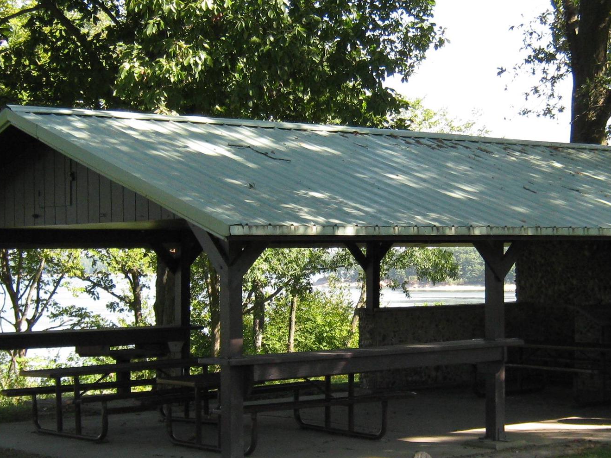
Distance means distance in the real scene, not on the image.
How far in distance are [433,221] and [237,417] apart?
214cm

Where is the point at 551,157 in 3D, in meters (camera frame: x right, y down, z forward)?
(3.00, -0.87, 13.11)

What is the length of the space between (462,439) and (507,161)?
359 cm

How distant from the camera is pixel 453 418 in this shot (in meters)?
11.6

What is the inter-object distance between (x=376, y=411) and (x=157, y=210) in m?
4.91

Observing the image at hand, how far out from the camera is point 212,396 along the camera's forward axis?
12.6 meters

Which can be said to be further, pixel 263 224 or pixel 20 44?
pixel 20 44

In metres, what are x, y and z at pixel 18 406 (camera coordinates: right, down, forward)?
(-3.60, 2.24, 13.99)

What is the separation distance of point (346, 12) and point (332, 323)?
44.0 ft

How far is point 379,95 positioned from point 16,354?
1223cm

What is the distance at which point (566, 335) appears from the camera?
14.3m

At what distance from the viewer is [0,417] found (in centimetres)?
1255

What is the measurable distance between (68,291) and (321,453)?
60.2 ft

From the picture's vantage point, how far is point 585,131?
65.8ft

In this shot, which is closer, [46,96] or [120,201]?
[120,201]

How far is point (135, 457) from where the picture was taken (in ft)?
30.9

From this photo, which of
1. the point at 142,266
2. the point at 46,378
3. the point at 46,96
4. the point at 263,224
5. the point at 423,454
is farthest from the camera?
the point at 142,266

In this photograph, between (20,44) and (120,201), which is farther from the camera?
(20,44)

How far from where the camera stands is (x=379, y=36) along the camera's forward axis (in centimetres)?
1690

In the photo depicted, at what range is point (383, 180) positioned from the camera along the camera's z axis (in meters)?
9.84

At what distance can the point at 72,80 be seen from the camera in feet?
52.7

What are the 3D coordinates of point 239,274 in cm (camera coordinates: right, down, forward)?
(-47, 33, 793)

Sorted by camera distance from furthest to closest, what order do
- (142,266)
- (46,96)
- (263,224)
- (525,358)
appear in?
1. (142,266)
2. (46,96)
3. (525,358)
4. (263,224)
